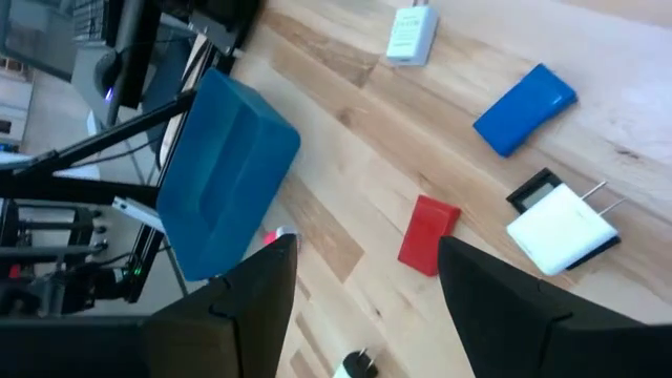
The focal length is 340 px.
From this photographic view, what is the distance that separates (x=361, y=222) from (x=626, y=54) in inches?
9.67

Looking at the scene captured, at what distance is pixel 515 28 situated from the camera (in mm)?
272

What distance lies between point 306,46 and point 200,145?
0.230 metres

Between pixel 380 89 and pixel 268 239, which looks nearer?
pixel 380 89

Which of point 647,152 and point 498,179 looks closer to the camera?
point 647,152

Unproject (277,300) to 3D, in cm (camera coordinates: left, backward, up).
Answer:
(1.4, -8.2, -2.7)

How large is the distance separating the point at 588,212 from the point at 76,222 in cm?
438.0

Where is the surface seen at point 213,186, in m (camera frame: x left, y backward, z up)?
(0.204, -0.566, 0.008)

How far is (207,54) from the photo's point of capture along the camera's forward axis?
605 millimetres

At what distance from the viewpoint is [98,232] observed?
12.054 feet

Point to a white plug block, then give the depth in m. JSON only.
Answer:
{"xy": [562, 227], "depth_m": 0.202}

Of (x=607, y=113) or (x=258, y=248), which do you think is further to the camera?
(x=258, y=248)

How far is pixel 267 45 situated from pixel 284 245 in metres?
0.484

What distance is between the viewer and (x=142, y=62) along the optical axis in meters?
0.819

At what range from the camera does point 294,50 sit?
1.518 feet

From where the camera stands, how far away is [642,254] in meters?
0.208

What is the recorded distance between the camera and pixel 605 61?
22.9 cm

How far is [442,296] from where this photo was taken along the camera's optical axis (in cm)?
29.1
